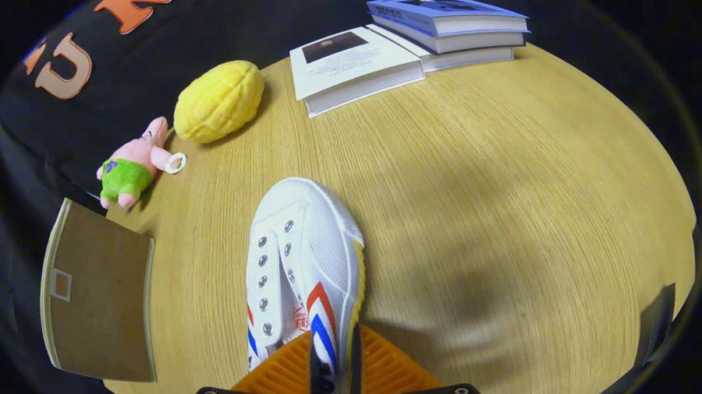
**What depth does the camera see the table at pixel 494,191 at (mm)? Tell me briefly.**
Estimated at 180 millimeters.

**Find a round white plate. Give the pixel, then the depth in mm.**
I can't answer that: there isn't a round white plate in the photo.

**Locate any books and estimate the distance from the camera (mm).**
408,47, 277 millimeters

